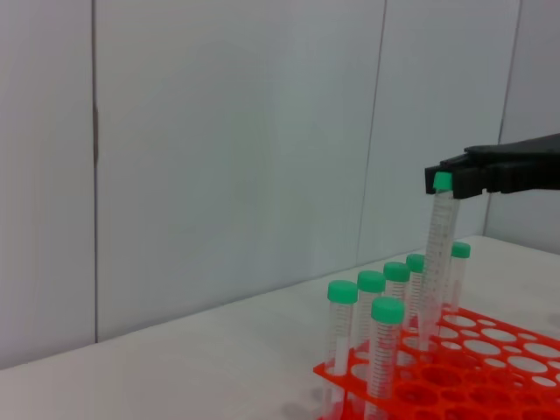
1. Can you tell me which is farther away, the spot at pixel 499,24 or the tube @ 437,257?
the spot at pixel 499,24
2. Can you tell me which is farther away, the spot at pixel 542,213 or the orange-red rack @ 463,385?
the spot at pixel 542,213
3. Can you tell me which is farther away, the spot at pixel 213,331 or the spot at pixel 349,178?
the spot at pixel 349,178
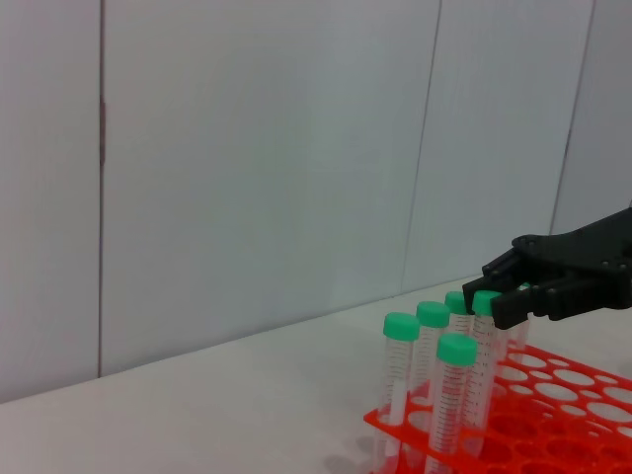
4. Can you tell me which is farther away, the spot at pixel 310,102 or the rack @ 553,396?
the spot at pixel 310,102
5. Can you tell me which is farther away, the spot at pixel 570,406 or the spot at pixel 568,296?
the spot at pixel 570,406
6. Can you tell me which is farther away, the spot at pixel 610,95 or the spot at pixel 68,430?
the spot at pixel 610,95
